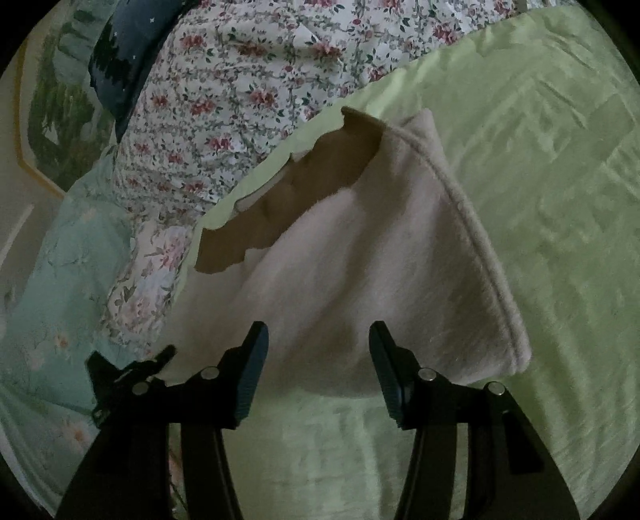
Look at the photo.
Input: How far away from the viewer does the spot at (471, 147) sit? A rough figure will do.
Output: 7in or so.
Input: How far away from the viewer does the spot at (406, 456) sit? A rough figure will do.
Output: 4in or so.
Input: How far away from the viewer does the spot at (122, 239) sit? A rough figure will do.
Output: 24in or so.
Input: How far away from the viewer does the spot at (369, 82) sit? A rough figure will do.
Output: 13in or so.
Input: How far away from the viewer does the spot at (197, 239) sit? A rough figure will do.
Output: 23in or so.
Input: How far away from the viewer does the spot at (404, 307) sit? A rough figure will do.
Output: 6in or so.
